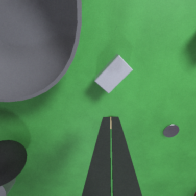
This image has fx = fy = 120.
Q: Camera distance of the ball at pixel (1, 162)?
A: 151 mm.
Q: I'd like to know which is nearer the camera: the block at pixel (113, 73) or the coin at pixel (171, 130).
A: The block.
Q: Which one is more distant from the lens: the bowl at pixel (25, 46) or pixel (32, 118)?
A: Pixel (32, 118).
Q: I want to know how far the ball at pixel (1, 162) is from the block at pixel (113, 73).
A: 169 mm.
